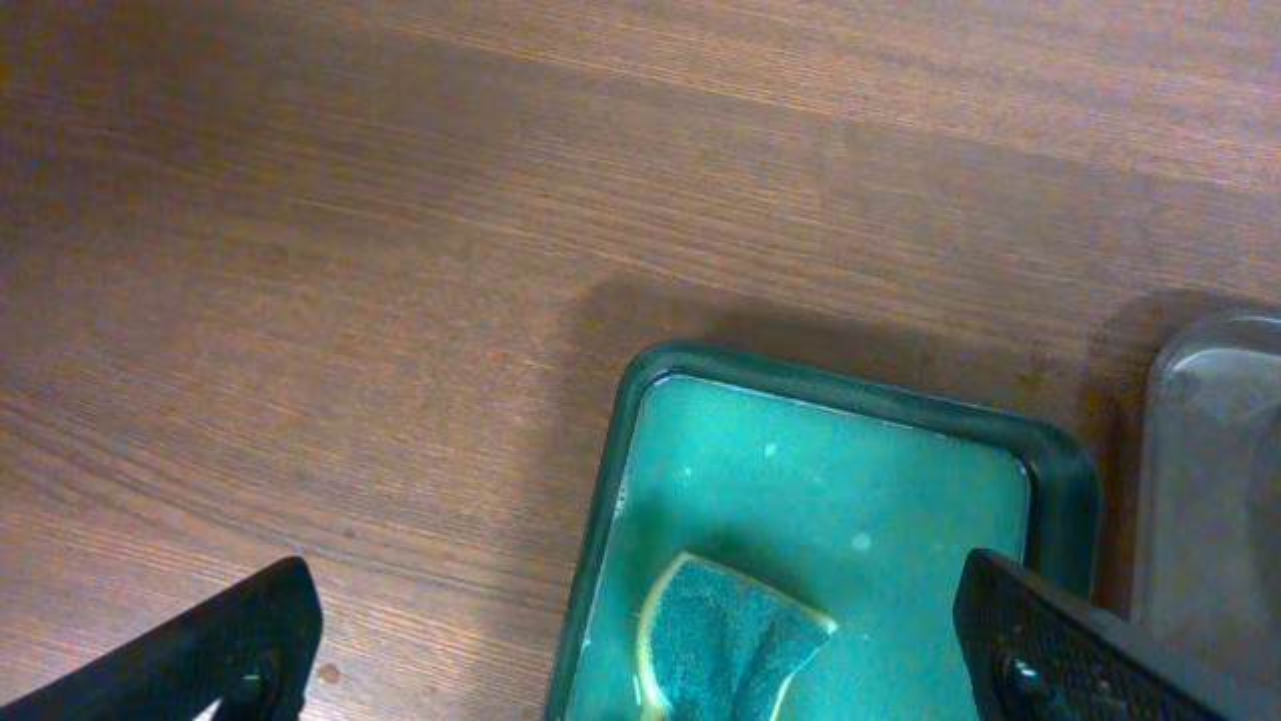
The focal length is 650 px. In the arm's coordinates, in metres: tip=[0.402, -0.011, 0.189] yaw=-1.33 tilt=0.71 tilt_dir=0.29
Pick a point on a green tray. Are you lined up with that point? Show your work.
Green tray: pixel (781, 449)
Spot straight below the gripper: (659, 552)
Error right in the picture: about 0.054 m
Error up in the picture: about 0.044 m
Picture right, in the arm's axes = (cos(yaw), sin(yaw)) = (cos(-1.33), sin(-1.33)) = (0.238, -0.971)
Picture up, in the arm's axes = (-sin(yaw), cos(yaw)) = (0.971, 0.238)
Move = error right * picture right + error up * picture up = 0.054 * (0.238, -0.971) + 0.044 * (0.971, 0.238) = (0.056, -0.042) m
Goal = tip + move = (0.402, -0.011) + (0.056, -0.042) = (0.458, -0.053) m
Length of the move = sqrt(0.056^2 + (-0.042)^2) = 0.070 m
Lined up (within 0.02 m)? 0.070 >= 0.02, so no
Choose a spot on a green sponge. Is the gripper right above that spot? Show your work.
Green sponge: pixel (731, 637)
Spot straight below the gripper: (659, 552)
Error right in the picture: about 0.028 m
Error up in the picture: about -0.030 m
Picture right, in the arm's axes = (cos(yaw), sin(yaw)) = (cos(-1.33), sin(-1.33)) = (0.238, -0.971)
Picture up, in the arm's axes = (-sin(yaw), cos(yaw)) = (0.971, 0.238)
Move = error right * picture right + error up * picture up = 0.028 * (0.238, -0.971) + (-0.030) * (0.971, 0.238) = (-0.022, -0.034) m
Goal = tip + move = (0.402, -0.011) + (-0.022, -0.034) = (0.380, -0.045) m
Length of the move = sqrt((-0.022)^2 + (-0.034)^2) = 0.040 m
Lined up (within 0.02 m)? 0.040 >= 0.02, so no
